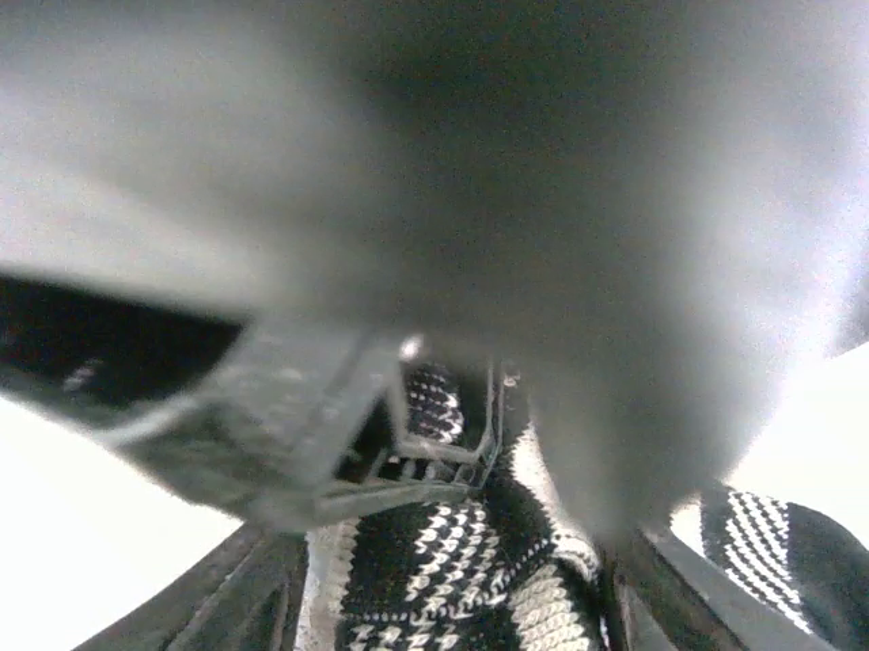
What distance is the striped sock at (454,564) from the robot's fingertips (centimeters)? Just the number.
1.1
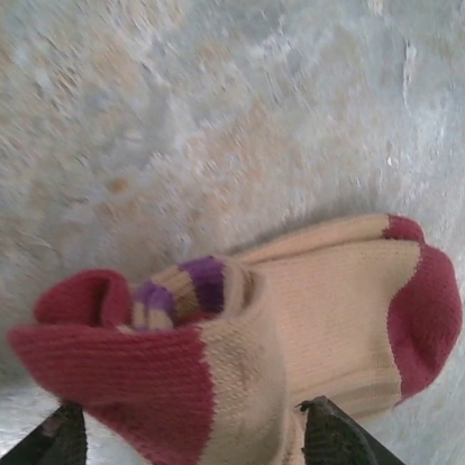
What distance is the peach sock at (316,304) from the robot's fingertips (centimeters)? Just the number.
8.0
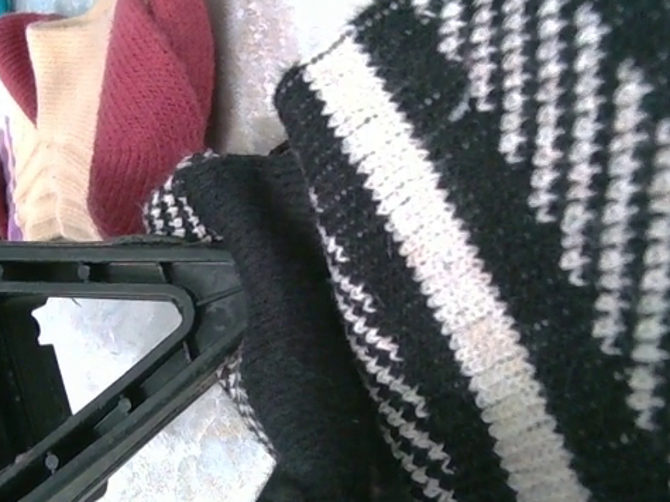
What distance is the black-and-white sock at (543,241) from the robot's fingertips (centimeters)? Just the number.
5.3
